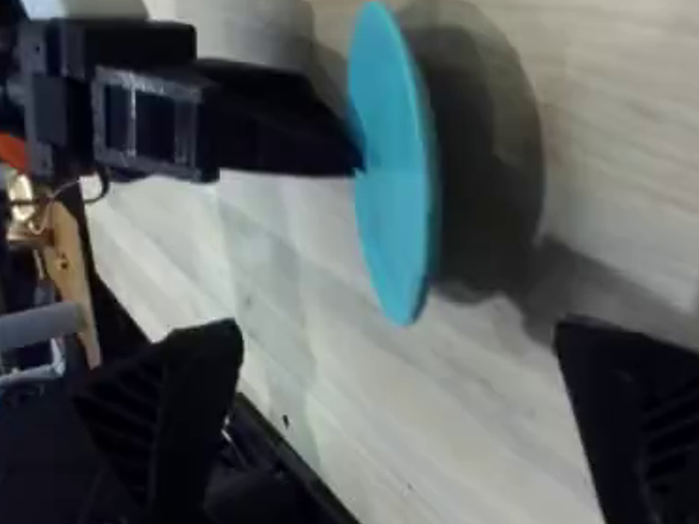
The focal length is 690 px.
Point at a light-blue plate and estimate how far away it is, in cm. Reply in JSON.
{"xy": [395, 194], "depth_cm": 24.8}
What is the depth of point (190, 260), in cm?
54.8
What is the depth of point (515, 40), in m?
0.218
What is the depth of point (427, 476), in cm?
32.7
